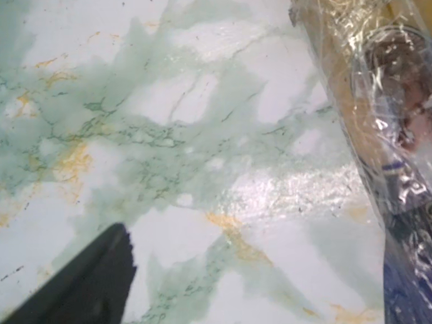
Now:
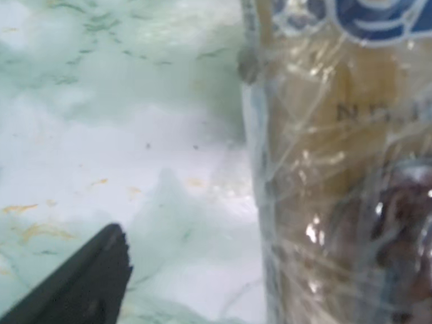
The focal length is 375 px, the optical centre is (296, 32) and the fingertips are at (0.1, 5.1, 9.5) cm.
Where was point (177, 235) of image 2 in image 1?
[141, 64]
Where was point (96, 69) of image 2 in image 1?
out of view
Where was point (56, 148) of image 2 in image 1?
[69, 14]
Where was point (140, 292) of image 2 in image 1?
[118, 112]
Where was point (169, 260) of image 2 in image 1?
[137, 84]
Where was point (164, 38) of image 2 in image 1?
out of view
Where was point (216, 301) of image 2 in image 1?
[165, 110]
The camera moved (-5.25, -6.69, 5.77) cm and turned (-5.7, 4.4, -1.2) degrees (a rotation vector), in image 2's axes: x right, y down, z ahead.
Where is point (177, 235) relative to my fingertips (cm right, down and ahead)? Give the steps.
Match in image 1: (141, 64)
Lens distortion: small
Without the rotation = (141, 64) rotated by (5.7, -4.4, 1.2) degrees = (106, 23)
Parallax in y = 23 − 235 = -212 px
Pixels from centre = 23 − 32 = -9 px
Depth = (focal length × move down − pixels from centre × move ahead) ÷ parallax = (375 × (-6.69) − (-9) × 5.77) ÷ (-212) = (-2508.75 − (-51.93)) ÷ (-212) = -2456.82 ÷ (-212) = 11.6 cm
Right of the camera ≈ -3.7 cm
Down from the camera ≈ 5.9 cm
From the fingertips = (right, down, depth) − fingertips = (-3.7, 5.9, 11.6) − (0.1, 5.1, 9.5) = (-3.8, 0.8, 2.1) cm
If I closed now, would that point be between the fingertips? maybe
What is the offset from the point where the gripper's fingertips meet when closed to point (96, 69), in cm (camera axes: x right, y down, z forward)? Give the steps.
Match in image 1: out of view, so can't triangulate
Estimated depth ≈ 11.8 cm
Right of the camera = (x − centre x) × depth ÷ focal length = (96 − 296) × 11.8 ÷ 375 = -6.3 cm
Down from the camera = (y − centre y) × depth ÷ focal length = (69 − 32) × 11.8 ÷ 375 = 1.2 cm
From the fingertips = (right, down, depth) − fingertips = (-6.3, 1.2, 11.8) − (0.1, 5.1, 9.5) = (-6.4, -3.9, 2.3) cm
If I closed now, would that point be between the fingertips? no
